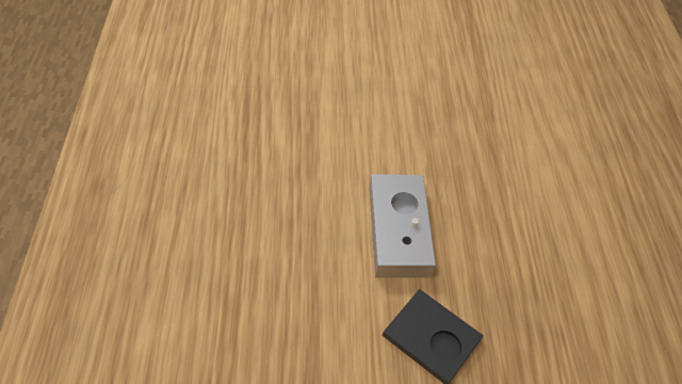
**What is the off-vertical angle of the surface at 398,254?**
90°

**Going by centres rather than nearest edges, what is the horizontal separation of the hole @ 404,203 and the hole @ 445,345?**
16.0 cm

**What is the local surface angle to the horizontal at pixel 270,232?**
0°

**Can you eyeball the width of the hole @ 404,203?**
3.0 cm

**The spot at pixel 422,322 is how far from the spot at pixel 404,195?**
14.9 cm

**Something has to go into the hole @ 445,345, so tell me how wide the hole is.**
3.1 cm

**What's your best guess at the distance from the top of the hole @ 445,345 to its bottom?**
0.7 cm

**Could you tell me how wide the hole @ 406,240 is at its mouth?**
1.0 cm

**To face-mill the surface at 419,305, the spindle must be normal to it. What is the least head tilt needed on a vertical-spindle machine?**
0°

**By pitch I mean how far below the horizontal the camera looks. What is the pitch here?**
54°

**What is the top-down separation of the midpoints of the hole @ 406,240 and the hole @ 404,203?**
4.8 cm

